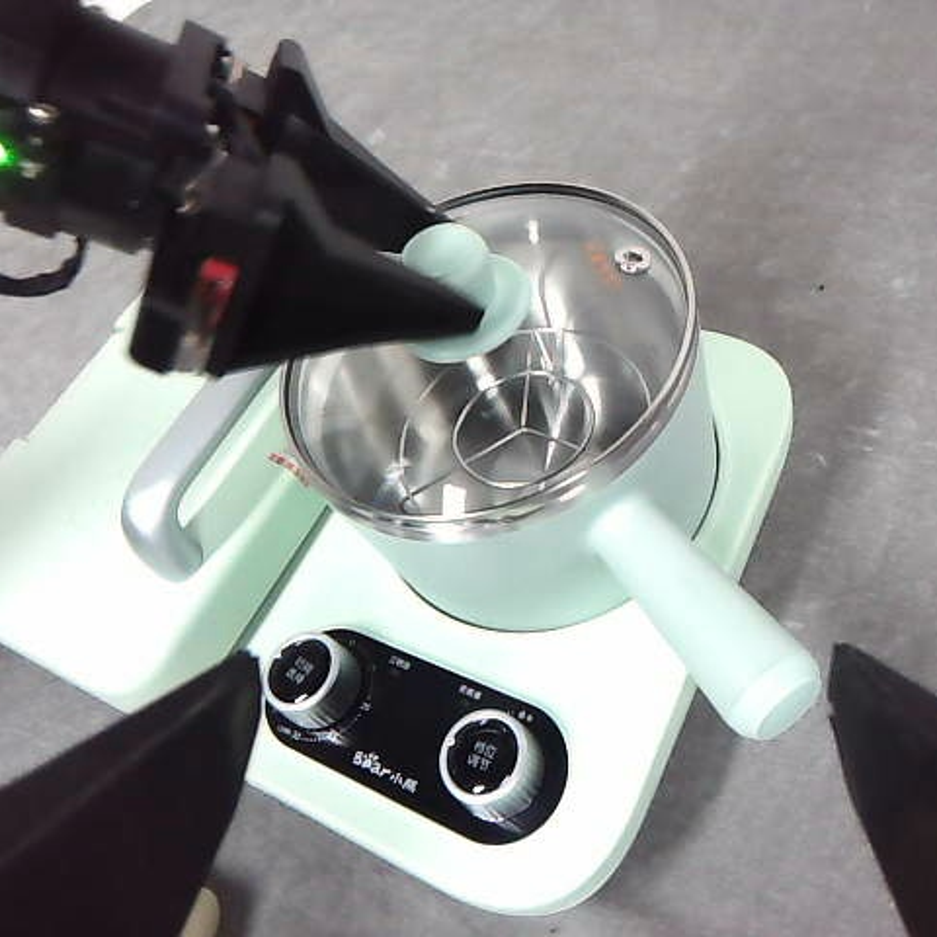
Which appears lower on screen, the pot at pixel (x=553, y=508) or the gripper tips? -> the gripper tips
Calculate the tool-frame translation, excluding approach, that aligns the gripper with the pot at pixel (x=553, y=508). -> 0.2 centimetres to the right, 4.1 centimetres down
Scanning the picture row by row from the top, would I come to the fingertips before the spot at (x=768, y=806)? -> yes
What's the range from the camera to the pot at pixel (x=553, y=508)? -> around 27.7 centimetres
